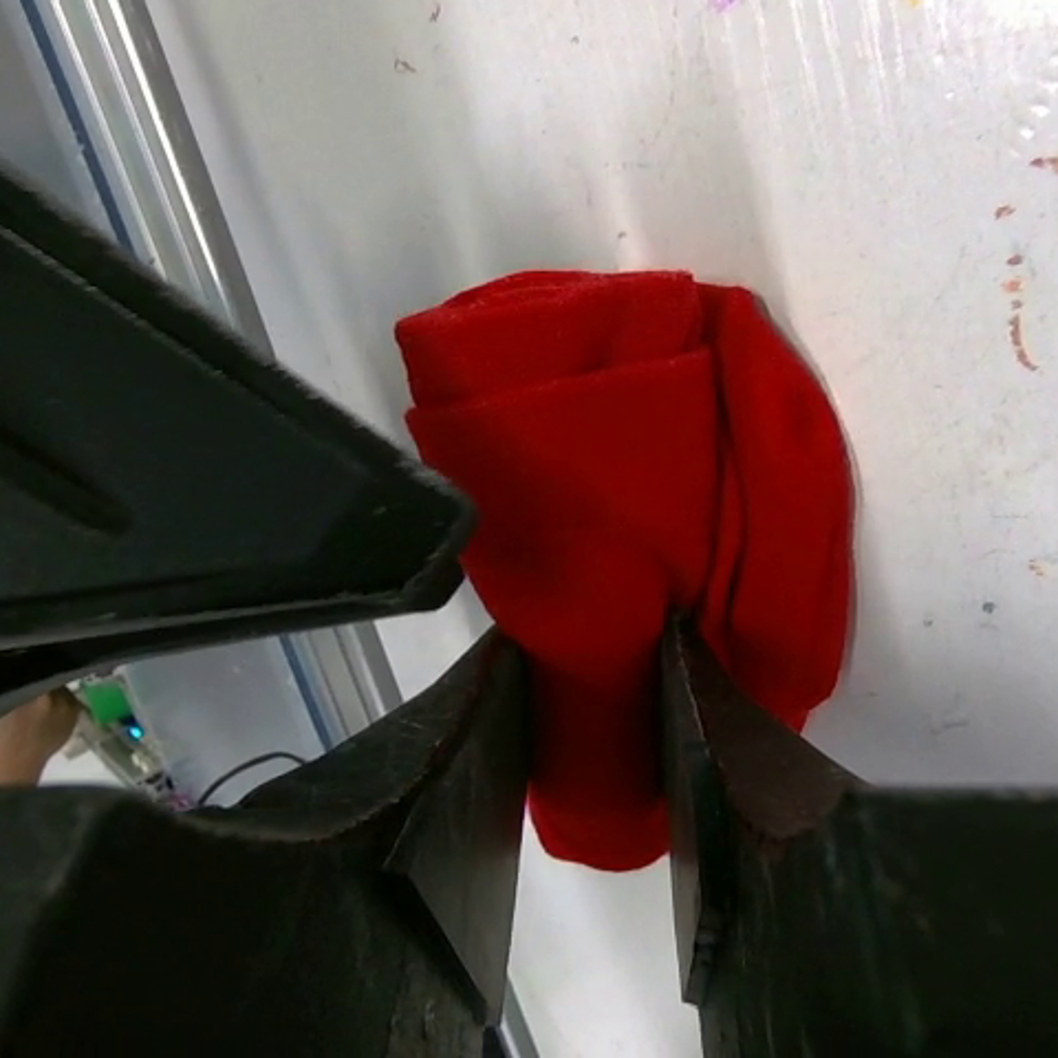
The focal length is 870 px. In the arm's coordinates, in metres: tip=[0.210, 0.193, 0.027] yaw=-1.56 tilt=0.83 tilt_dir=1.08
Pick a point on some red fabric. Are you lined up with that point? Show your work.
Red fabric: at (638, 435)
Going straight down, the gripper lands at: (676, 584)
Error right in the picture ≈ 0.012 m, ignoring height (the point only appears left of the landing spot because of the viewpoint)
Error up in the picture ≈ 0.042 m
Picture right, in the arm's axes = (cos(yaw), sin(yaw)) = (cos(-1.56), sin(-1.56)) = (0.011, -1.000)
Picture up, in the arm's axes = (-sin(yaw), cos(yaw)) = (1.000, 0.011)
Move = error right × picture right + error up × picture up = 0.012 × (0.011, -1.000) + 0.042 × (1.000, 0.011) = (0.042, -0.012) m
Target = tip + move = (0.210, 0.193) + (0.042, -0.012) = (0.252, 0.181) m
Distance to move = √(0.042² + (-0.012)²) = 0.044 m
Lined up (within 0.02 m)? 0.044 ≥ 0.02, so no
